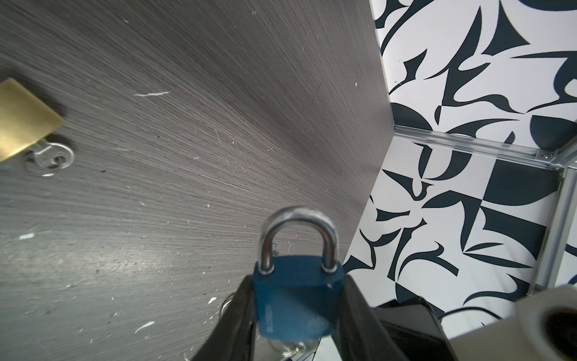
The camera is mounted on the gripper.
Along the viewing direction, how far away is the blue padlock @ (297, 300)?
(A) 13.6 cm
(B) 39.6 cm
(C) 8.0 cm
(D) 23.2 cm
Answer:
C
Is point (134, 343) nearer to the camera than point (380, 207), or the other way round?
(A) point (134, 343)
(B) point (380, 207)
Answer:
A
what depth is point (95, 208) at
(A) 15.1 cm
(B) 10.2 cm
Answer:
A
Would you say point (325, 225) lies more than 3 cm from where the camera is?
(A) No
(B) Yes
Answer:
B
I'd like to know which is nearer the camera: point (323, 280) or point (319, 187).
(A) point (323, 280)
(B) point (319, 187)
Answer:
A
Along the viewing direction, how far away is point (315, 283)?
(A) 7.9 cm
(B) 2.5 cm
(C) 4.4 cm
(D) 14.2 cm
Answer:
A
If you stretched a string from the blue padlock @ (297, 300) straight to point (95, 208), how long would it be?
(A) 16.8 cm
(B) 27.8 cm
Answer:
A
